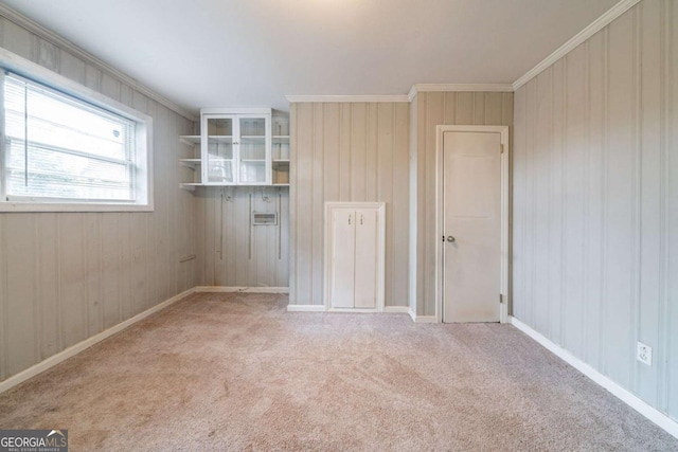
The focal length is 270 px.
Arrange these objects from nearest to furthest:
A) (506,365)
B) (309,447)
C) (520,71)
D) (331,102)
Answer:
1. (309,447)
2. (506,365)
3. (520,71)
4. (331,102)

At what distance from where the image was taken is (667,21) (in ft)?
4.82

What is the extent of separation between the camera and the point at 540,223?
2.44m

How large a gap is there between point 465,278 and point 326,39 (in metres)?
2.60

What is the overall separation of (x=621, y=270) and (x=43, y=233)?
404 cm

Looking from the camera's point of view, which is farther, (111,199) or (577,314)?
(111,199)

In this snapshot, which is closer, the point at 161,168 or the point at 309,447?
the point at 309,447

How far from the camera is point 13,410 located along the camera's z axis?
61.5 inches

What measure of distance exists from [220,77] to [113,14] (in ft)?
3.06

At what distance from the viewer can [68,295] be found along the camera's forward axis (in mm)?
2162

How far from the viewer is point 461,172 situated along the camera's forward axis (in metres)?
2.82

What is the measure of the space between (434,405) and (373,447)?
499 millimetres

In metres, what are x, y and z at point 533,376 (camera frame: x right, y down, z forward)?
(1.40, 1.09, 1.92)

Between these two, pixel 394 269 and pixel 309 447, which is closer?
pixel 309 447

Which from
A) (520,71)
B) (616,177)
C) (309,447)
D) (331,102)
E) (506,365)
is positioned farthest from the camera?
(331,102)

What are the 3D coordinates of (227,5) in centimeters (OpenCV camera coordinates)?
(-72, -142, 171)

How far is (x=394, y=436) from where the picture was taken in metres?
1.39

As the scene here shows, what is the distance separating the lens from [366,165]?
3.13m

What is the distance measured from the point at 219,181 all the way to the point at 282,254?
4.34 ft

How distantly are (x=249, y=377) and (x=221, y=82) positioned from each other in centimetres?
277

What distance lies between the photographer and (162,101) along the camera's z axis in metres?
3.20

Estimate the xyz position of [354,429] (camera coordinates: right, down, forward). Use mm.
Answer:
(83, 1102, 1441)

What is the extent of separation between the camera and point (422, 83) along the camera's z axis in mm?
2742
